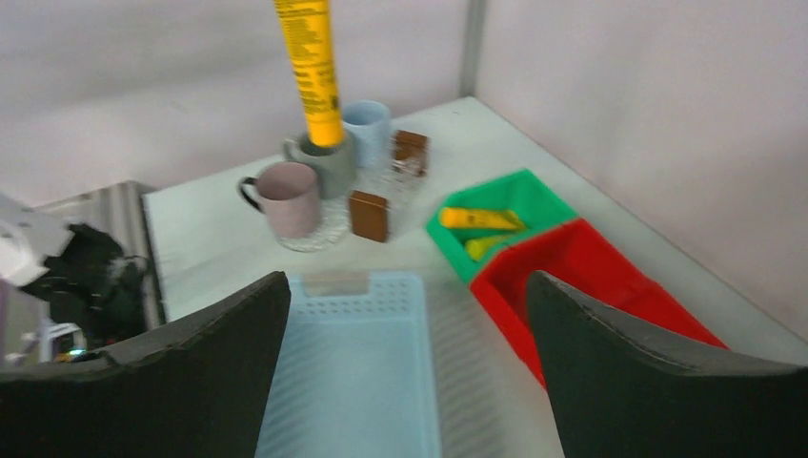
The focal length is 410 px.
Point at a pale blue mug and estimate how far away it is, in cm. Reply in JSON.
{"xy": [366, 114], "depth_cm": 77.0}
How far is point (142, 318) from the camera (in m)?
0.525
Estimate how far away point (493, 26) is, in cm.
84.0
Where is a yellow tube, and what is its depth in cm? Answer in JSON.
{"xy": [458, 218], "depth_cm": 58.6}
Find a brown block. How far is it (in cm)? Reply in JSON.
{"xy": [366, 204], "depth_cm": 58.6}
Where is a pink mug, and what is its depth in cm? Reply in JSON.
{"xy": [278, 186], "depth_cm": 63.3}
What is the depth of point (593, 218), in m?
0.677
